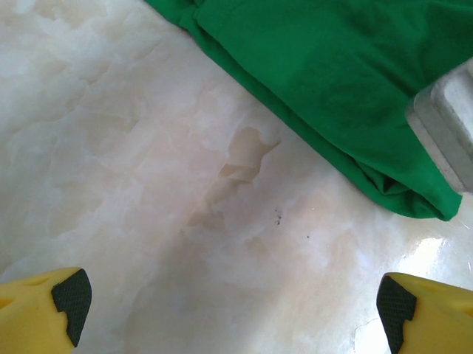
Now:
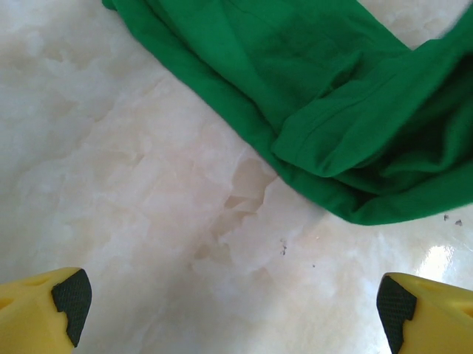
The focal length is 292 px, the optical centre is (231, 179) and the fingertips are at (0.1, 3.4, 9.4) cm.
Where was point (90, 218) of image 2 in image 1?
[82, 182]
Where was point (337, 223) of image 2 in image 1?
[335, 196]
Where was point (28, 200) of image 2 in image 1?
[18, 162]
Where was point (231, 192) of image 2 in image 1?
[227, 160]
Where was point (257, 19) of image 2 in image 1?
out of view
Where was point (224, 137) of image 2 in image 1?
[222, 104]
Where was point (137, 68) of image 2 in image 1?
[133, 30]
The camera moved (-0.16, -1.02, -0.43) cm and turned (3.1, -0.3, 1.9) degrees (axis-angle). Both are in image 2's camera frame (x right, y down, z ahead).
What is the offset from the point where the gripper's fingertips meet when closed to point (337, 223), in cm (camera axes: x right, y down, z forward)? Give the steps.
Match in image 1: (335, 196)
Lens distortion: small
With the camera's turn undone = (335, 196) rotated by (-3.1, 0.3, -1.9) degrees = (338, 208)
Shift in y = 208 - 223 = -15 px
Pixels from centre = 208 - 179 = 29 px
Depth = (focal length * move down - pixels from centre * move ahead) / shift = (292 * (-1.02) - 29 * (-0.43)) / (-15) = (-297.84 - (-12.47)) / (-15) = -285.37 / (-15) = 19.0 cm
Right of the camera = (x - centre x) * depth / focal length = (337 - 231) * 19.0 / 292 = 6.9 cm
Down from the camera = (y - centre y) * depth / focal length = (223 - 179) * 19.0 / 292 = 2.9 cm
Offset = (right, down, depth) - fingertips = (6.9, 2.9, 19.0) - (0.1, 3.4, 9.4) = (6.8, -0.5, 9.6) cm
Between the fingers? no
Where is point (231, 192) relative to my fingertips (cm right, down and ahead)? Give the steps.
Match in image 1: (227, 160)
Lens distortion: small
With the camera's turn undone = (227, 160) rotated by (-3.1, 0.3, -1.9) degrees = (228, 176)
Shift in y = 176 - 192 = -16 px
Pixels from centre = 176 - 179 = -3 px
Depth = (focal length * move down - pixels from centre * move ahead) / shift = (292 * (-1.02) - (-3) * (-0.43)) / (-16) = (-297.84 - 1.29) / (-16) = -299.13 / (-16) = 18.7 cm
Right of the camera = (x - centre x) * depth / focal length = (231 - 231) * 18.7 / 292 = 0.0 cm
Down from the camera = (y - centre y) * depth / focal length = (192 - 179) * 18.7 / 292 = 0.8 cm
Offset = (right, down, depth) - fingertips = (0.0, 0.8, 18.7) - (0.1, 3.4, 9.4) = (-0.1, -2.6, 9.3) cm
Between the fingers? no
